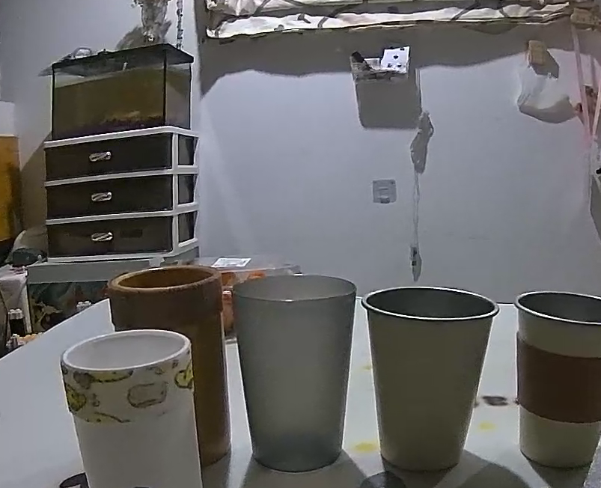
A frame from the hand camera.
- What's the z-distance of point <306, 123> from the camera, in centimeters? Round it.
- 138 centimeters
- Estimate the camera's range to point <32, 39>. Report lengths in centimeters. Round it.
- 144 centimeters
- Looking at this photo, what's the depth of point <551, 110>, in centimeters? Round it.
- 127 centimeters
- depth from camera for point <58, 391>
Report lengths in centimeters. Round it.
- 47 centimeters
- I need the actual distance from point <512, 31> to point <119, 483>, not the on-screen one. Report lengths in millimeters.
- 1359 millimeters
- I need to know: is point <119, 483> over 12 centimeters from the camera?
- yes
